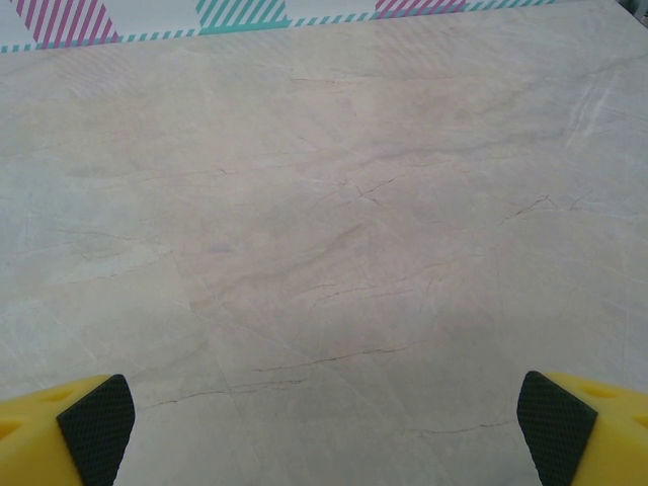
Given 10 cm, is the point at x=603, y=149 nearer the camera than that? True or false?
Answer: False
how far away is the point at x=643, y=193 from the point at x=397, y=44
[cm] Answer in a sentence.
Answer: Measured point to point, the point at x=397, y=44 and the point at x=643, y=193 are 21.2 cm apart.
How far is the point at x=643, y=193 from where the picture was taken in cm? Answer in a sentence.
Answer: The camera sees the point at x=643, y=193 at a depth of 20.9 cm.
How far is the point at x=603, y=149 located from the point at x=17, y=150 in cm? Answer in a sentence.
Answer: The point at x=603, y=149 and the point at x=17, y=150 sit about 38.4 cm from each other.
Checking: how far is the point at x=17, y=150 from my camera right now in cm? Answer in a sentence.
Answer: The depth at the point at x=17, y=150 is 27.9 cm.
I need to know if the point at x=586, y=311 is closer than 7.6 cm to the camera. True or false?
Answer: False
For this image, determine the depth of the point at x=261, y=332. [cm] Answer in a sentence.
Answer: The camera sees the point at x=261, y=332 at a depth of 17.7 cm.
depth of the point at x=397, y=44
[cm] Answer in a sentence.
Answer: The estimated depth of the point at x=397, y=44 from the camera is 32.8 cm.
